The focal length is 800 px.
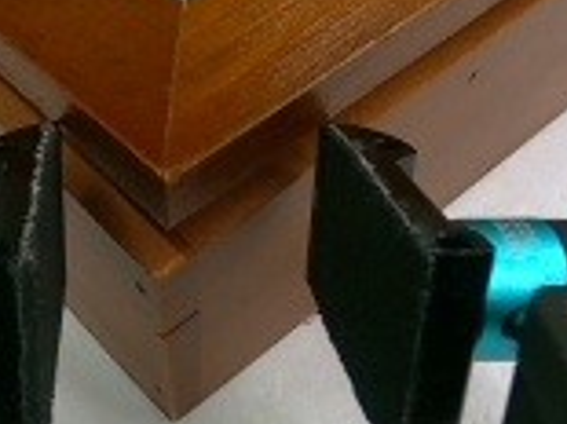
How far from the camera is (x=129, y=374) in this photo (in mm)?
138

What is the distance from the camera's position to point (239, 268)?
103mm

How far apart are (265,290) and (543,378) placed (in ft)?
0.172

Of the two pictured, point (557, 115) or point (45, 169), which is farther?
point (557, 115)

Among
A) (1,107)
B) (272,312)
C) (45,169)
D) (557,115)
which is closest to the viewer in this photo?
(45,169)

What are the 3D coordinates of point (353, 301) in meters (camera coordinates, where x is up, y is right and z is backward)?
(-0.010, 0.007, -0.089)

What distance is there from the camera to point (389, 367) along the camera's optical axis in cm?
8.0

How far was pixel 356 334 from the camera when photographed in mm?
88

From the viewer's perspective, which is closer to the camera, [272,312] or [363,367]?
[363,367]

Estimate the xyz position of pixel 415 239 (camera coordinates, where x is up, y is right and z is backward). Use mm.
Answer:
(-2, 11, -73)

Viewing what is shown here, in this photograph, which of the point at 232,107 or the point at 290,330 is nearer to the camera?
the point at 232,107

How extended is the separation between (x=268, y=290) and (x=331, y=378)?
3.3cm

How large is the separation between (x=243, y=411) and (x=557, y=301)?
7.7cm

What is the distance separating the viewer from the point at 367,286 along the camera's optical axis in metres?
0.085

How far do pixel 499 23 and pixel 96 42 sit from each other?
5.5 centimetres

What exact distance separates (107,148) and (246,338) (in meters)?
0.055

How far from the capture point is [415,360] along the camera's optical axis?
7.5cm

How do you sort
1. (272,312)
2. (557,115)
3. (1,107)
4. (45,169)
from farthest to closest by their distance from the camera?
(557,115), (272,312), (1,107), (45,169)

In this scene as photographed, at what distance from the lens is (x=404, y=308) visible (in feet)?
0.247

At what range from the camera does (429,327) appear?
7.3cm

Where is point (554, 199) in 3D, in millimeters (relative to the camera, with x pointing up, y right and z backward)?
(2, 53, -174)

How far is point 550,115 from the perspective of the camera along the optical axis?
0.180 metres
